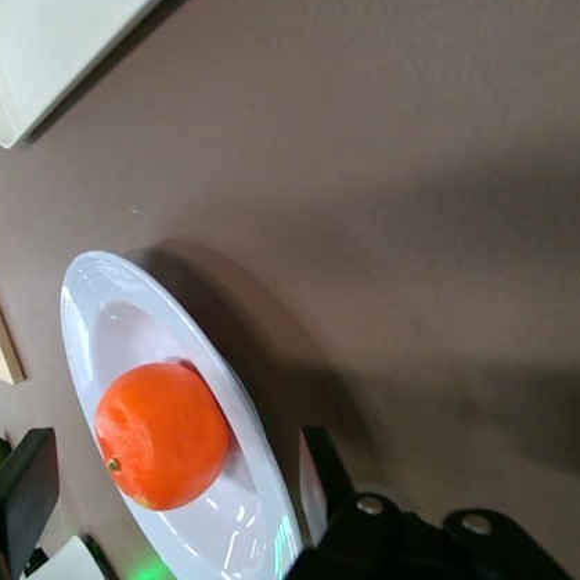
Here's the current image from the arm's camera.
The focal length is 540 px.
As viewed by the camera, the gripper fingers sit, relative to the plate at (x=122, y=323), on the right.
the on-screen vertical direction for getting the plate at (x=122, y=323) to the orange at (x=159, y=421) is down
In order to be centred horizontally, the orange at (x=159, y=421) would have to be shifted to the right.
